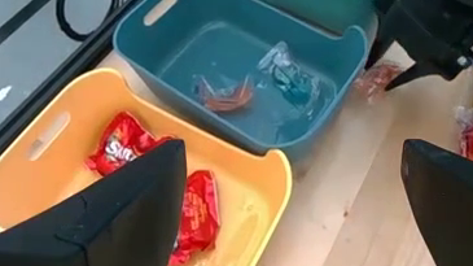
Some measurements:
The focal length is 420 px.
Q1. When packing items in order from the camera's right side to its left side, would the gripper be packed after the red crinkled packet at pixel (200, 223)?
A1. no

Q2. Does the right half of the photo contain less or more of the orange bin at pixel (39, 173) than the left half?
A2. less

